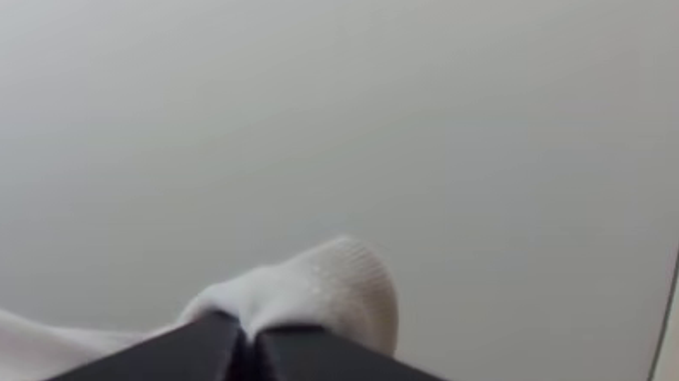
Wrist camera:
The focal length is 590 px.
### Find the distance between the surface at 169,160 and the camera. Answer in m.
0.489 metres

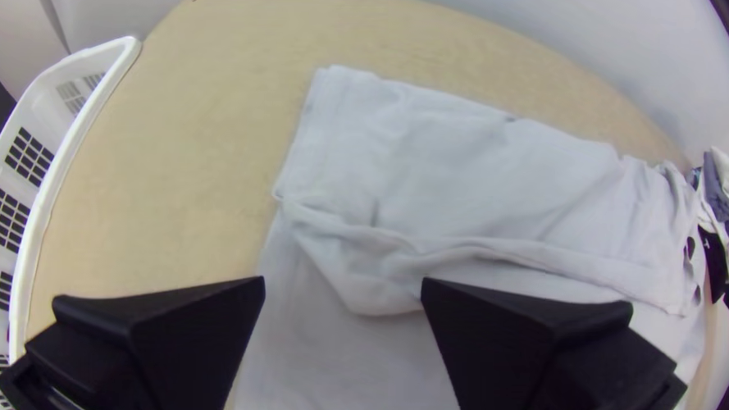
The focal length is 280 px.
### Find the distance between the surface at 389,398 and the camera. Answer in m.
0.123 metres

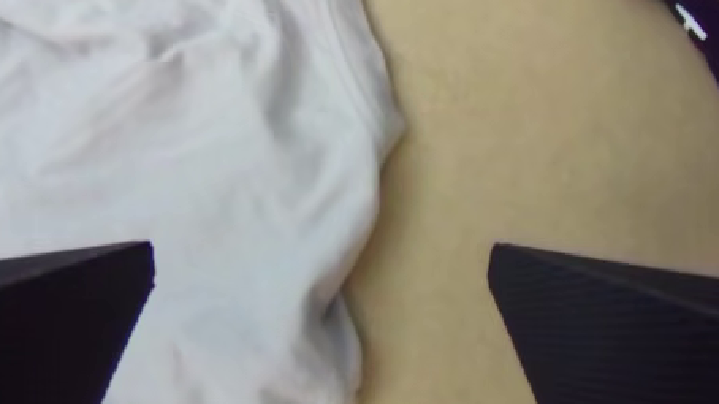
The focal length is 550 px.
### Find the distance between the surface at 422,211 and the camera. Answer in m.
0.261 metres

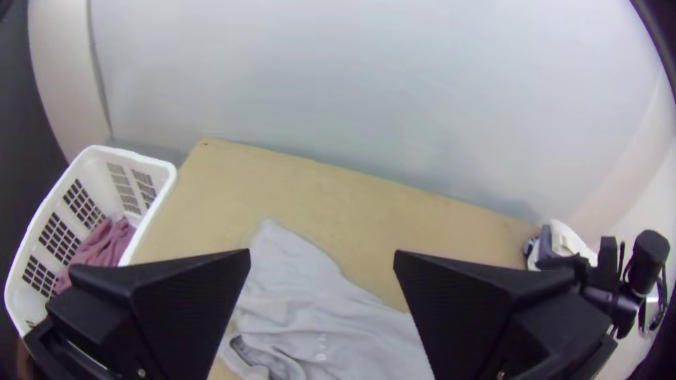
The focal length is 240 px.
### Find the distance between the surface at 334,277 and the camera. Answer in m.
0.395 metres

